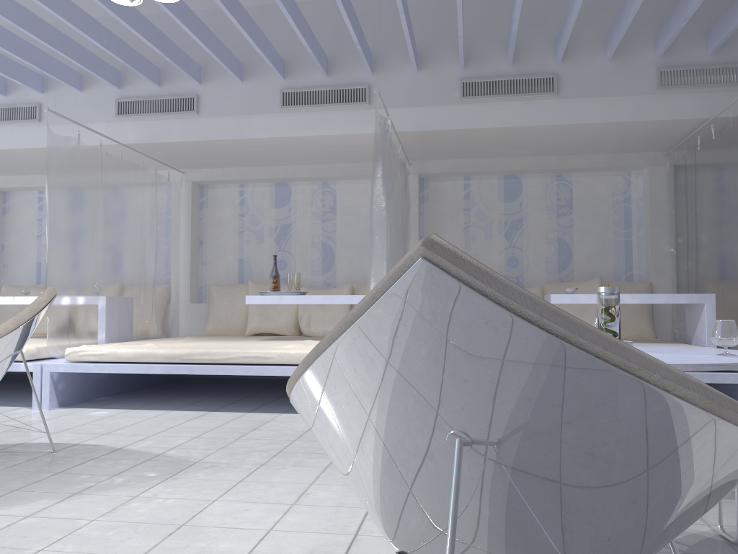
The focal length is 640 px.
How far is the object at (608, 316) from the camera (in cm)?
186.6
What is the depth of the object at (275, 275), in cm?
499.1
